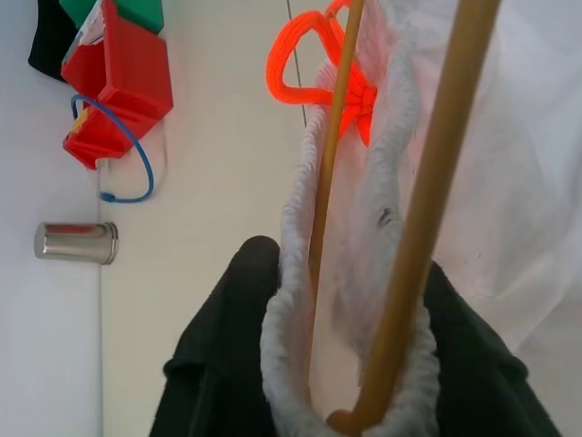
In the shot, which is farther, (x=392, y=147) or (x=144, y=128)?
(x=144, y=128)

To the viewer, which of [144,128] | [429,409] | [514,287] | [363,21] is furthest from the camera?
[144,128]

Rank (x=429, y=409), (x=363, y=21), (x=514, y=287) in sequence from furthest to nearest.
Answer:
(x=514, y=287), (x=363, y=21), (x=429, y=409)

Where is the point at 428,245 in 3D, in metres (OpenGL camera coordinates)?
(0.025, -0.005, -0.068)

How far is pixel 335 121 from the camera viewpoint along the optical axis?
0.103m

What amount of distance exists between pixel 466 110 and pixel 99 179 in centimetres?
61.9

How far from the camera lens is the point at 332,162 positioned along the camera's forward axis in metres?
0.103

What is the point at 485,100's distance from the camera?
181 mm

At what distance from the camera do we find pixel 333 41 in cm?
11.5

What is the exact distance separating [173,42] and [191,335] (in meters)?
0.494

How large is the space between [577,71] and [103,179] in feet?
1.926

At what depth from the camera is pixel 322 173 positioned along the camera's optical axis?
0.326 ft

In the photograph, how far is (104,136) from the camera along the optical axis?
0.469 meters

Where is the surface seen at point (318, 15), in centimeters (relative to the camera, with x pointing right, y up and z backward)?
(0.8, 6.1, -11.2)

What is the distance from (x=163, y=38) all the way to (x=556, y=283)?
510 millimetres

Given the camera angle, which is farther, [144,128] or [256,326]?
[144,128]

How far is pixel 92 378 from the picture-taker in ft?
1.660

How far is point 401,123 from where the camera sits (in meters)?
0.086

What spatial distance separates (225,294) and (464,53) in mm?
57

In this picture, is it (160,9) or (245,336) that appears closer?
(245,336)

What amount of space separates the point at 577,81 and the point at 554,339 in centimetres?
11.2

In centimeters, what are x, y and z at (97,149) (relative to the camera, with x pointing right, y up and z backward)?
(-25.3, 9.1, -48.9)

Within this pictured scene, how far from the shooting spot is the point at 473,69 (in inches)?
2.40
